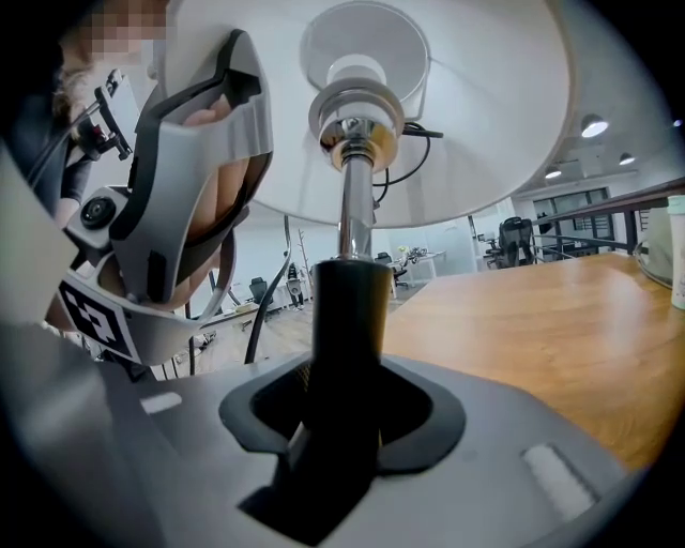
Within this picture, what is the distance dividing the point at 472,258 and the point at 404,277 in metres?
1.550

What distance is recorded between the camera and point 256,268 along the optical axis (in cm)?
393.2

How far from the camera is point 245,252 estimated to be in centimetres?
377.9

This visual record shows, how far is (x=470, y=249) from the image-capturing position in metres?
2.692

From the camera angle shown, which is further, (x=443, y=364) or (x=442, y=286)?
(x=442, y=286)

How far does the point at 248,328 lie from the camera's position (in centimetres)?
315.7

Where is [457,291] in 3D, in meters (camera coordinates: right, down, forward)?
(0.399, 0.067, 0.498)

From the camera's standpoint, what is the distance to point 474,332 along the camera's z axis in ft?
0.833

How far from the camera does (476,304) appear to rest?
358 millimetres

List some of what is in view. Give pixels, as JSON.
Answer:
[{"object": "stem", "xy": [346, 311]}]

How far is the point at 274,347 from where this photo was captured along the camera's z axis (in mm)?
2151

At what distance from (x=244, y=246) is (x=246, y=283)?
3.076 feet

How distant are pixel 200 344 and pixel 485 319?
3698 millimetres

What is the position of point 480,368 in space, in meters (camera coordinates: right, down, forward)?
(0.192, 0.136, 0.168)

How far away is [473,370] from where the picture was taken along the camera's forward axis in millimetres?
171

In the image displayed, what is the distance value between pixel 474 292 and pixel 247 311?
56.70 inches
